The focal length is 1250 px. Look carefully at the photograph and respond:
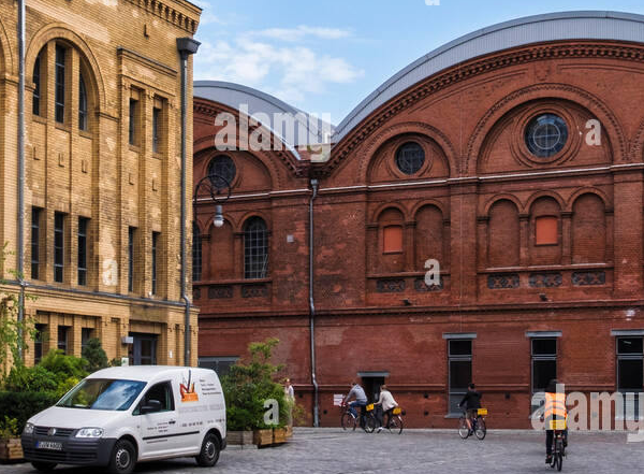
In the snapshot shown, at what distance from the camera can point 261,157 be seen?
163 ft

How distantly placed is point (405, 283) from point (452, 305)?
6.98 ft

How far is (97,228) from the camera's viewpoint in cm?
3293

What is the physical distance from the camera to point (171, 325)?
36.6m

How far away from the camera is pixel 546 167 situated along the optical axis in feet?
147

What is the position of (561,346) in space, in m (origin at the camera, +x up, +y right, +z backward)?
(-3.79, 8.33, -43.94)

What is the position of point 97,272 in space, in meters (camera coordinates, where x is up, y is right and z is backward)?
(-0.94, -5.97, -32.95)

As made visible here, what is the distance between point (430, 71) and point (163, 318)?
54.6 ft

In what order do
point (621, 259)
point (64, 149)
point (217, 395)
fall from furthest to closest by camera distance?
1. point (621, 259)
2. point (64, 149)
3. point (217, 395)

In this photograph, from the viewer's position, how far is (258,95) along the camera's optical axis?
173 ft

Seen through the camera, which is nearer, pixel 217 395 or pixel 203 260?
pixel 217 395

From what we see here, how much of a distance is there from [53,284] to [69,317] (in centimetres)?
131

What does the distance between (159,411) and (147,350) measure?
1462 centimetres

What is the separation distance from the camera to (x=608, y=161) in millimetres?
44142

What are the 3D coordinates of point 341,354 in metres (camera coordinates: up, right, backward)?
(-4.41, 0.74, -47.45)

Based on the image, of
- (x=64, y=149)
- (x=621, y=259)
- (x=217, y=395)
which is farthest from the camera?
(x=621, y=259)

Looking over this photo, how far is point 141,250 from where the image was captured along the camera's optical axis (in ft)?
116

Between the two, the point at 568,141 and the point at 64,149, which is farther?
the point at 568,141

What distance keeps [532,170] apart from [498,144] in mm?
1684

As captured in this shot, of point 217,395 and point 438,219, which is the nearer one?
point 217,395

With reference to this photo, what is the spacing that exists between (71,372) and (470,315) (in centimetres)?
2289

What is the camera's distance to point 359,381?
153 feet

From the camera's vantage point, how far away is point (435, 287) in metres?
46.2
